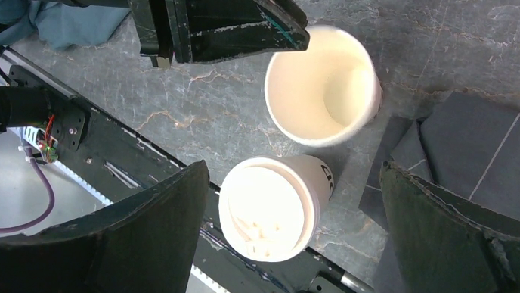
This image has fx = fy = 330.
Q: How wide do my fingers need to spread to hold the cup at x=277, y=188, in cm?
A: 9.0 centimeters
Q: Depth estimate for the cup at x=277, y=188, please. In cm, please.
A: 25.9 centimeters
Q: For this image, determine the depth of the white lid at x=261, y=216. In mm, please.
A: 269 millimeters
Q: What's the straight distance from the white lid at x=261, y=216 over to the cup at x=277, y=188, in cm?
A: 3.0 centimeters
